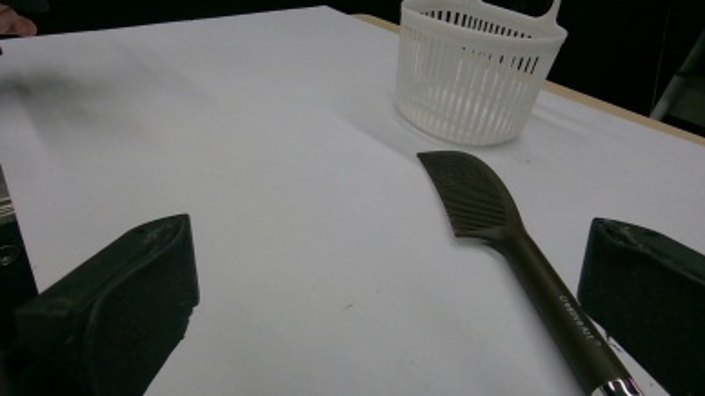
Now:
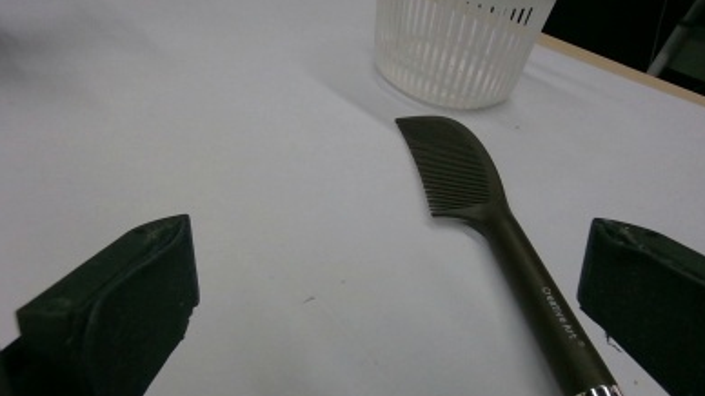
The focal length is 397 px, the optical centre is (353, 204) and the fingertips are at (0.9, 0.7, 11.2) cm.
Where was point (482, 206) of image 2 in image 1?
[500, 227]
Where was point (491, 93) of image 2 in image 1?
[503, 132]
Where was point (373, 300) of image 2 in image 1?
[405, 308]
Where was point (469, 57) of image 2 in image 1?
[482, 101]
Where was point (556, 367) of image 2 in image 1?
[575, 365]
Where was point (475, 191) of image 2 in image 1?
[493, 215]
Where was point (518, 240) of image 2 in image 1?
[534, 256]
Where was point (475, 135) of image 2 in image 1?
[490, 167]
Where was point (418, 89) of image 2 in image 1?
[437, 128]
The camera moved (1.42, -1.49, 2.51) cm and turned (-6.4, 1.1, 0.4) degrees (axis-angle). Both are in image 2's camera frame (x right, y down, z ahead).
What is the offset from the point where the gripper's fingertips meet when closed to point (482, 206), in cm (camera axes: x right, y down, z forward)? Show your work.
Match in image 1: (500, 227)
Lens distortion: small
Corrected for the turn = (500, 227) rotated by (6.4, -1.1, -0.4) degrees = (491, 182)
Disparity in y = 182 - 206 = -24 px
Pixels from centre = 182 - 204 = -22 px
Depth = (focal length × move down - pixels from centre × move ahead) / disparity = (397 × (-1.49) - (-22) × 2.51) / (-24) = (-591.53 - (-55.22)) / (-24) = -536.31 / (-24) = 22.3 cm
Right of the camera = (x - centre x) × depth / focal length = (482 - 353) × 22.3 / 397 = 7.2 cm
Down from the camera = (y - centre y) × depth / focal length = (206 - 204) × 22.3 / 397 = 0.1 cm
Offset = (right, down, depth) - fingertips = (7.2, 0.1, 22.3) - (0.9, 0.7, 11.2) = (6.3, -0.6, 11.1) cm
Would closing now pinch that exact spot? no
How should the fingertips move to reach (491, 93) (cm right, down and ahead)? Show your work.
Match in image 1: (503, 132)
Lens distortion: small
Corrected for the turn = (503, 132) rotated by (6.4, -1.1, -0.4) degrees = (498, 85)
Disparity in y = 85 - 93 = -8 px, too small to triangulate
Depth ≈ 30.1 cm
Right of the camera = (x - centre x) × depth / focal length = (491 - 353) × 30.1 / 397 = 10.5 cm
Down from the camera = (y - centre y) × depth / focal length = (93 - 204) × 30.1 / 397 = -8.4 cm
Offset = (right, down, depth) - fingertips = (10.5, -8.4, 30.1) - (0.9, 0.7, 11.2) = (9.6, -9.1, 18.9) cm
Would closing now pinch that exact spot? no
